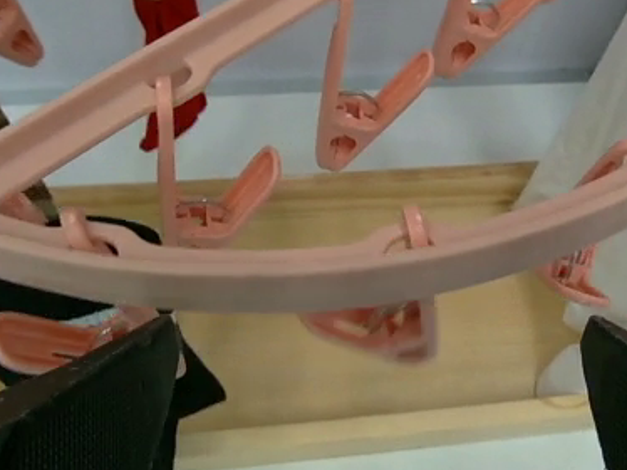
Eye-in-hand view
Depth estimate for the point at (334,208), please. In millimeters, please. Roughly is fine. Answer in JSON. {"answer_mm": 615}
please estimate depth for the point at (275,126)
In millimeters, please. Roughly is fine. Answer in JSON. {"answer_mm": 689}
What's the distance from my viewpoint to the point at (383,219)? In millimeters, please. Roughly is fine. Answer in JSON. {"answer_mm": 619}
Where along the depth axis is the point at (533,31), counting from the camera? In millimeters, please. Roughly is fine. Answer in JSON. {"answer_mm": 678}
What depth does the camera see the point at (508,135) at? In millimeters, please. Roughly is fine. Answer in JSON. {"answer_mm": 678}
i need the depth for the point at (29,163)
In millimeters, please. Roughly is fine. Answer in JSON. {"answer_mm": 159}
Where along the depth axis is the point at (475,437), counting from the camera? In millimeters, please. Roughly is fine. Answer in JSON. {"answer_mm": 501}
